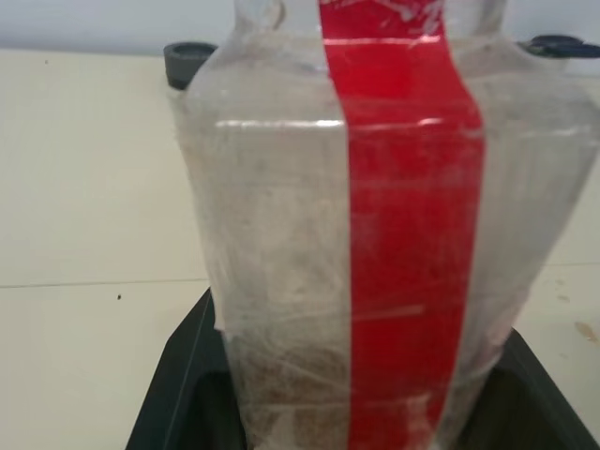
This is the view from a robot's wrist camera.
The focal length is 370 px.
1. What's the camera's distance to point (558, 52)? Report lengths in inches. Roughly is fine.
19
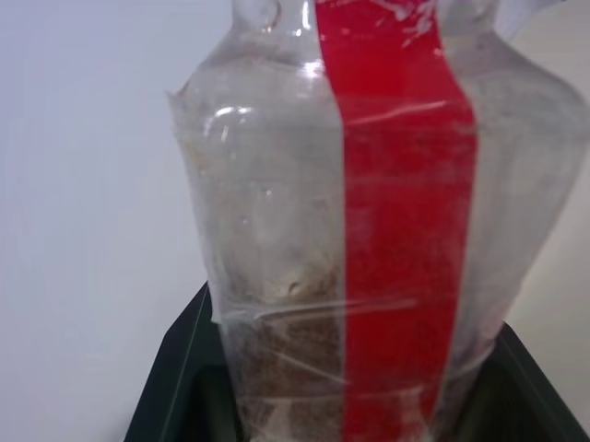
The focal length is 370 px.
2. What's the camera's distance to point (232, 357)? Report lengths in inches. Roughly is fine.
3
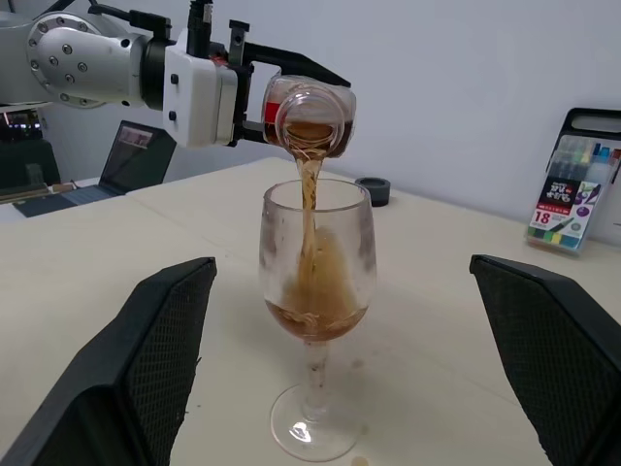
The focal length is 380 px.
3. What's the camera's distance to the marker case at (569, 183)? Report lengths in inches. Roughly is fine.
20
